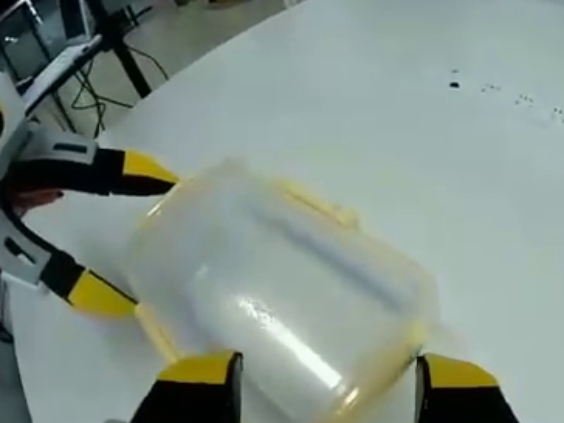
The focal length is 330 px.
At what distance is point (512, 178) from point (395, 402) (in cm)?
19.6

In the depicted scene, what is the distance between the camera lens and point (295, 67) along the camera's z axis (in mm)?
447

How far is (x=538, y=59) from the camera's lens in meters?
0.30

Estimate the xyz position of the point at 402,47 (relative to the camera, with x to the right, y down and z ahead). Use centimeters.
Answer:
(16.7, -23.8, 40.4)

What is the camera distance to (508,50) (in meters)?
0.34

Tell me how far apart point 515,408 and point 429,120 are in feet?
0.87

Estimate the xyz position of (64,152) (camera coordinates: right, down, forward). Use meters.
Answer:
(-0.158, -0.040, 0.194)

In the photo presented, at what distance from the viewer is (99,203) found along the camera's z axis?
389mm

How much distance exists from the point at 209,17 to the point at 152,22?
2.07 metres

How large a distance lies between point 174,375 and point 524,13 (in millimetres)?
726

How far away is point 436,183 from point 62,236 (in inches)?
17.91

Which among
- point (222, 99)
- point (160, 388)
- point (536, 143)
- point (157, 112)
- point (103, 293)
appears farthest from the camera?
point (157, 112)

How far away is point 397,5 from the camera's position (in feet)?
1.76

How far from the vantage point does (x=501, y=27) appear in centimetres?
38.5

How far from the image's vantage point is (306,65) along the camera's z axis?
0.44m

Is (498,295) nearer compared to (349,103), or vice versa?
(498,295)

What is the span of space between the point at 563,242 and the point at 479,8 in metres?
0.53

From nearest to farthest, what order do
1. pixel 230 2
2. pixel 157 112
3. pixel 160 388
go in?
pixel 160 388
pixel 157 112
pixel 230 2

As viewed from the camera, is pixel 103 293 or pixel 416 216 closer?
pixel 103 293

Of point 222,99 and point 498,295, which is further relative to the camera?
point 222,99

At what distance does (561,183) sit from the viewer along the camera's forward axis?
0.644 feet

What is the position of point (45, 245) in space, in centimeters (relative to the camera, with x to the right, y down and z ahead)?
(-14.7, 2.2, 16.3)

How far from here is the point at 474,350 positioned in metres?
0.16
